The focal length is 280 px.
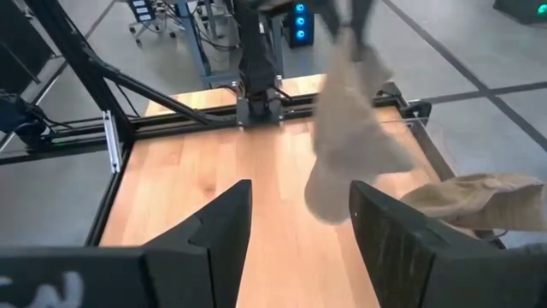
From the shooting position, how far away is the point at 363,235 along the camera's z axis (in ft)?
0.307

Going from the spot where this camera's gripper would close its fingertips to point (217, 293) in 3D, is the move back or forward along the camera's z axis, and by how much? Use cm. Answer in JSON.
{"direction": "back", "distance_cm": 4.1}

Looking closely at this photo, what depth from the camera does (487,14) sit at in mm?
2907

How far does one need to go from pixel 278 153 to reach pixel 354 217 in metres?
0.572

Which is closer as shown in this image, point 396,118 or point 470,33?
point 396,118

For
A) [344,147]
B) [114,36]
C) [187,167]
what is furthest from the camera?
[114,36]

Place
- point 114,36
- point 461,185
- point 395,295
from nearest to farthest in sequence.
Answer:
point 395,295 → point 461,185 → point 114,36

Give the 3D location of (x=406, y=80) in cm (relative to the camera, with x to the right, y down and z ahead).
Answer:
(110.4, -60.5, 227.2)

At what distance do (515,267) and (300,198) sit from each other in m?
0.544

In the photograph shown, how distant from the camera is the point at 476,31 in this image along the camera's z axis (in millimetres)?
2693

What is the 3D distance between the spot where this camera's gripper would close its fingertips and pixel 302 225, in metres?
0.448

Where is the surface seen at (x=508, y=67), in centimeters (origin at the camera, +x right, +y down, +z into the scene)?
(194.9, -71.7, 226.0)

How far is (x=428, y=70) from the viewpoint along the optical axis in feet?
7.694

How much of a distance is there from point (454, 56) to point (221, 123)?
256.9 centimetres

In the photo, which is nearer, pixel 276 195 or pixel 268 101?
pixel 276 195

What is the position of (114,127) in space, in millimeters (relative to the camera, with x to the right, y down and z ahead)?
(-396, -68, 693)

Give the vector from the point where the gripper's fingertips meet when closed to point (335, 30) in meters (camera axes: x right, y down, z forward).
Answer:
(0.047, -0.132, 0.144)

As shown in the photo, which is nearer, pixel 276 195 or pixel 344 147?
pixel 344 147

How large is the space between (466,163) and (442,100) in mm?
624

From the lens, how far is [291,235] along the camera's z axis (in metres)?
0.527

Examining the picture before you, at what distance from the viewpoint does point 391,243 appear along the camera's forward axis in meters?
0.077

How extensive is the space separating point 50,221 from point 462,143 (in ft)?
8.457

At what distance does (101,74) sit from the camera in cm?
60.9

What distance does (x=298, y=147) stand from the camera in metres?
0.678

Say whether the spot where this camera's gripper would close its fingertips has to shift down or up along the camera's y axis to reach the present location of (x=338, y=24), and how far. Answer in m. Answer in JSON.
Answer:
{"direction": "up", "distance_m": 0.136}

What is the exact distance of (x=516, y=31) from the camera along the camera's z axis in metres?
2.611

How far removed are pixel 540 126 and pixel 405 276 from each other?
245.2 cm
